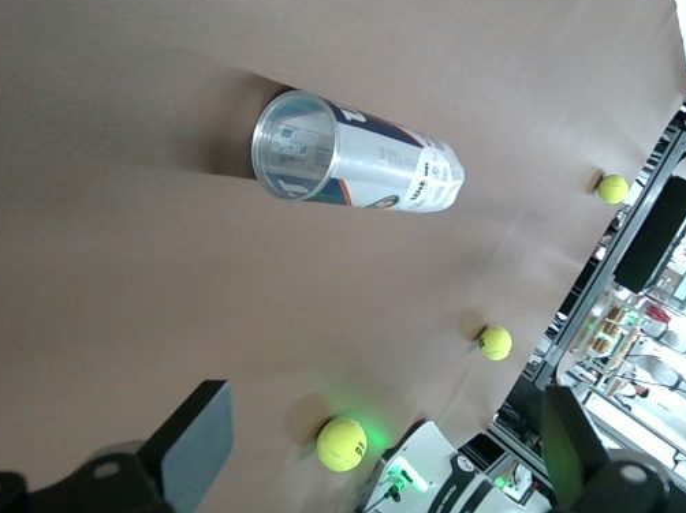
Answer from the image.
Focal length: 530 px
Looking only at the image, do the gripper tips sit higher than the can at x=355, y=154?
no
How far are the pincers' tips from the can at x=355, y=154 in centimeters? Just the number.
22.9
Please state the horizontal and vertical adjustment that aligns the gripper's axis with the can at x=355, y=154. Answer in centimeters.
left: 3.5; up: 8.5
